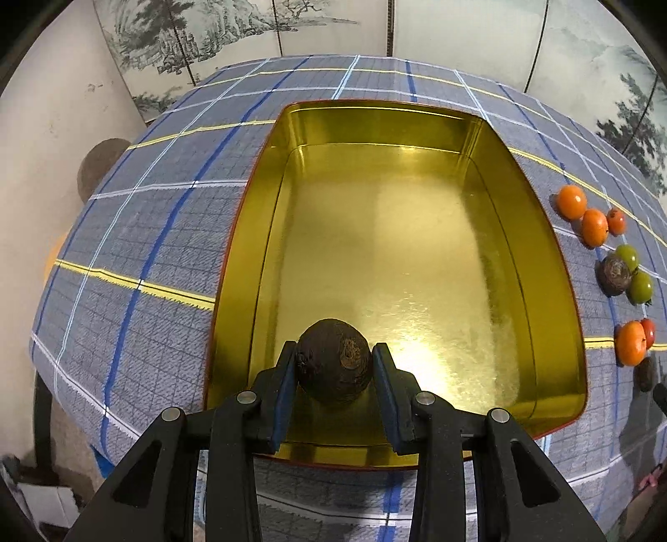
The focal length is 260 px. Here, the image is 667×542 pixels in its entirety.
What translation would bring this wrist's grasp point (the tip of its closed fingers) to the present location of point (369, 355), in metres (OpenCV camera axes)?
(0.016, -0.002, -0.019)

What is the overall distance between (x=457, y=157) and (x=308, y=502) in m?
0.287

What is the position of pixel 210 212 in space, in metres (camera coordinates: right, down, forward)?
(-0.103, -0.058, 0.189)

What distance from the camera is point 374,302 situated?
14.8 centimetres

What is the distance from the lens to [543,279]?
0.376 ft

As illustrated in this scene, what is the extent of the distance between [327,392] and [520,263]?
147 mm

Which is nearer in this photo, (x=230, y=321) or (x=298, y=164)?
(x=230, y=321)

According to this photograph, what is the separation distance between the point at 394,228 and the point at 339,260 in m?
0.045

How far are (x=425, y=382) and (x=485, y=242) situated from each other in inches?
4.34

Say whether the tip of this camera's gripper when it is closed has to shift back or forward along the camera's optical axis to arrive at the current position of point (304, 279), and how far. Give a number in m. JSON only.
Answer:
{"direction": "forward", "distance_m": 0.026}

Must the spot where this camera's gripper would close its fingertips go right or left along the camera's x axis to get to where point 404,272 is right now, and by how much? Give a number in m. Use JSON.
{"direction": "right", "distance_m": 0.044}

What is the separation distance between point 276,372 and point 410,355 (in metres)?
0.077

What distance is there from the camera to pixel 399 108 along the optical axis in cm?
16.7

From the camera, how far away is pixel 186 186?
20.8cm

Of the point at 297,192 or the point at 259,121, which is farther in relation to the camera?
the point at 259,121

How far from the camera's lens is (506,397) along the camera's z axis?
0.116 m

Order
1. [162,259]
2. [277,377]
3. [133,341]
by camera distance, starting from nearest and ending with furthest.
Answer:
[277,377], [133,341], [162,259]

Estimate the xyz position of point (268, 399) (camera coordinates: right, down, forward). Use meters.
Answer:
(-0.022, 0.039, 0.077)

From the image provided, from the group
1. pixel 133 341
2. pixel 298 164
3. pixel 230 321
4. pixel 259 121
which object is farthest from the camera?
pixel 259 121

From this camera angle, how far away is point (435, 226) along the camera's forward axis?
170mm

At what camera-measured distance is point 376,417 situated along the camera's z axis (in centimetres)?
12.0

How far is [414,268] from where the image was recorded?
0.512ft

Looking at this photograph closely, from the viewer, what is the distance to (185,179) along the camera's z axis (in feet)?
0.704

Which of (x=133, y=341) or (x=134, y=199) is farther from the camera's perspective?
(x=134, y=199)

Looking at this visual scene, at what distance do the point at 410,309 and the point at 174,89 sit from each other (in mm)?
1547

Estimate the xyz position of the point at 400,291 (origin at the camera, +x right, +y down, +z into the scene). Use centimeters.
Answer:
(4.0, 0.6, 15.0)

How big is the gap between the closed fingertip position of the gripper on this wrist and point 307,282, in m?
0.045
